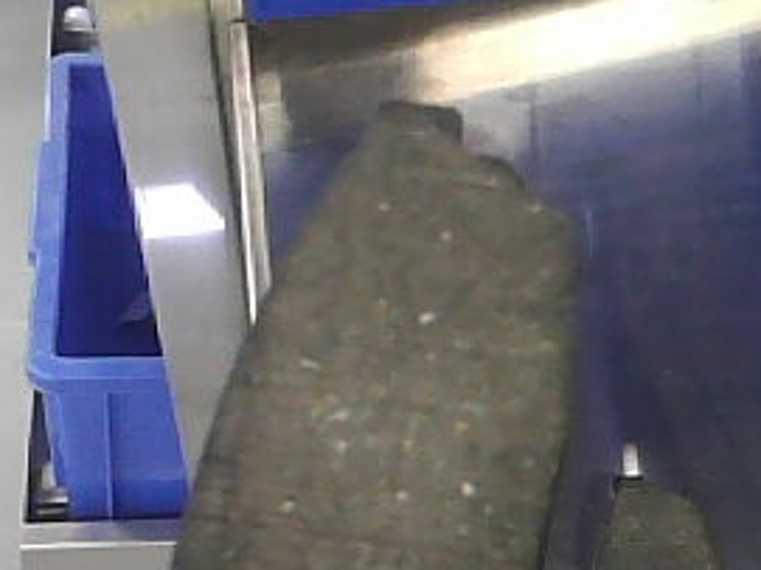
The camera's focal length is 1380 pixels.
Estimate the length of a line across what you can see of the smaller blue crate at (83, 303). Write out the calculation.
Physical size ≈ 30.0 cm
Edges: (47, 124), (126, 517)
Apparent size = √((126 - 47)² + (517 - 124)²) = 401 px
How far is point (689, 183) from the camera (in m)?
0.504
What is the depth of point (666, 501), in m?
0.387
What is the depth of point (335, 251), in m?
0.158
